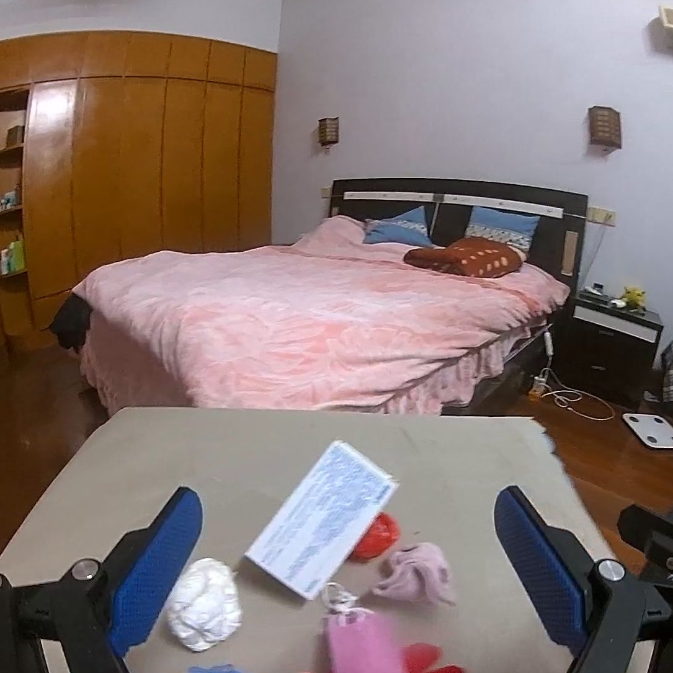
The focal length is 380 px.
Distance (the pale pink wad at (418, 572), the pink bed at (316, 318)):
61.6 centimetres.
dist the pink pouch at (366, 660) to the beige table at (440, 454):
26.5 centimetres.
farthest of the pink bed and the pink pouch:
The pink bed.
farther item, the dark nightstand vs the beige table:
The dark nightstand.
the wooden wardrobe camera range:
214.0 centimetres.
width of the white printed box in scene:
5.5 centimetres.
